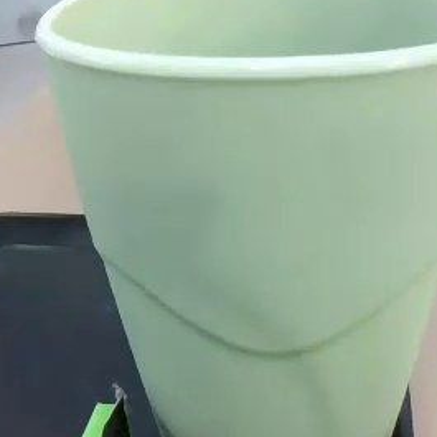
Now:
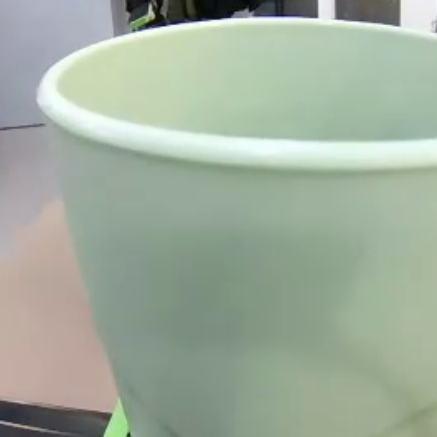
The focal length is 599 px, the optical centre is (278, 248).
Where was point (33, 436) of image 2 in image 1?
hidden
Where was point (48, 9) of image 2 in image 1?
out of view
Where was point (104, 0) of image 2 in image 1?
out of view
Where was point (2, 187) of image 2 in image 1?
out of view
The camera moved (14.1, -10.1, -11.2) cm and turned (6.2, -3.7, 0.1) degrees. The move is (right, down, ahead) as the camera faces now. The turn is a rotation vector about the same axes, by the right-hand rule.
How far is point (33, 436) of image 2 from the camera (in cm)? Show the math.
Same point in image 1: hidden, so can't triangulate
Depth by eye ≈ 41.5 cm
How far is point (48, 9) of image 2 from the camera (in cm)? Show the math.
Same point in image 1: out of view, so can't triangulate
Depth by eye ≈ 366.4 cm
